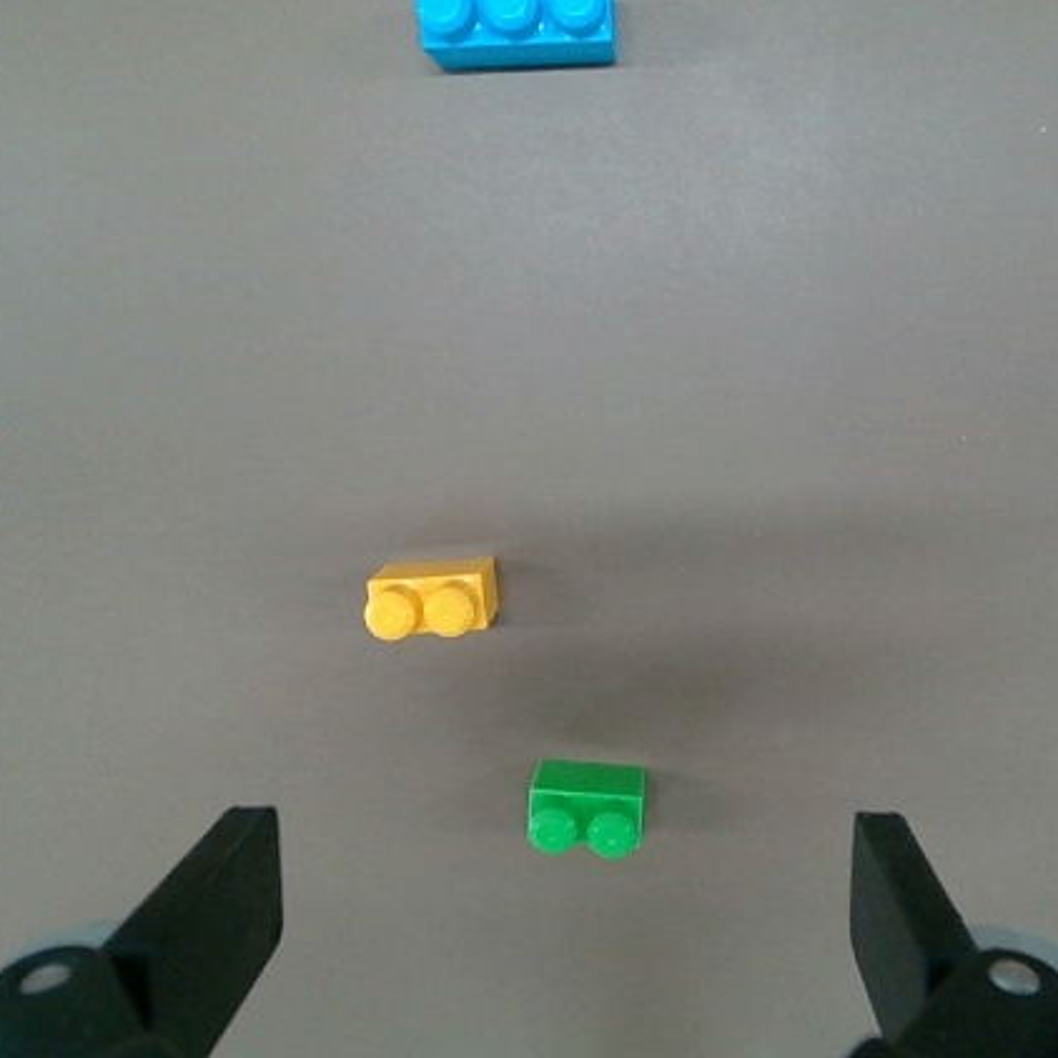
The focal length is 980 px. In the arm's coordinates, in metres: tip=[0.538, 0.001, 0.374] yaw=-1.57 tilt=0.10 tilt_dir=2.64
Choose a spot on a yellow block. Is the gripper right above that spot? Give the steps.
Yellow block: pixel (419, 595)
Where the gripper would land: (647, 456)
Gap right in the picture ≈ -0.122 m
Gap up in the picture ≈ -0.067 m
Picture right, in the arm's axes = (cos(yaw), sin(yaw)) = (cos(-1.57), sin(-1.57)) = (0.001, -1.000)
Picture up, in the arm's axes = (-sin(yaw), cos(yaw)) = (1.000, 0.001)
Move = gap right × picture right + gap up × picture up = -0.122 × (0.001, -1.000) + (-0.067) × (1.000, 0.001) = (-0.067, 0.122) m
Target = tip + move = (0.538, 0.001) + (-0.067, 0.122) = (0.471, 0.123) m
Distance to move = √((-0.067)² + 0.122²) = 0.139 m
Lined up (within 0.02 m)? 0.139 ≥ 0.02, so no
